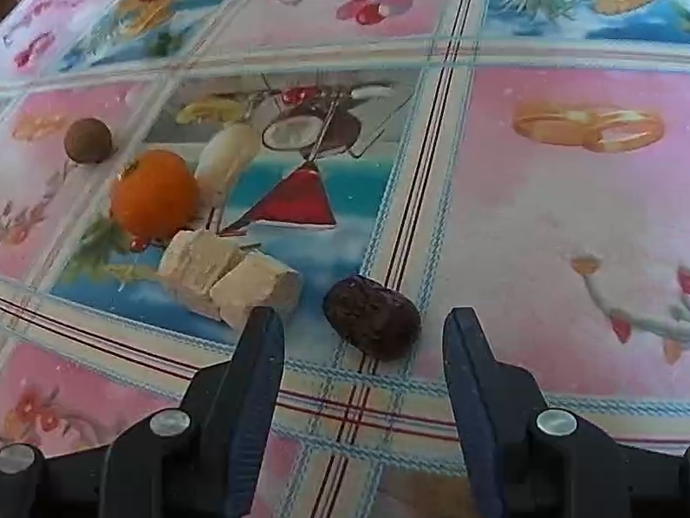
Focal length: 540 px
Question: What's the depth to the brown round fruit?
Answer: 22.1 cm

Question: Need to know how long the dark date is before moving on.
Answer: 2.6 cm

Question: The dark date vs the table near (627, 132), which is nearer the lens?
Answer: The dark date

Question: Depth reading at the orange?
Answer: 17.3 cm

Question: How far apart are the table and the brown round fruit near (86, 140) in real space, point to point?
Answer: 22.4 cm

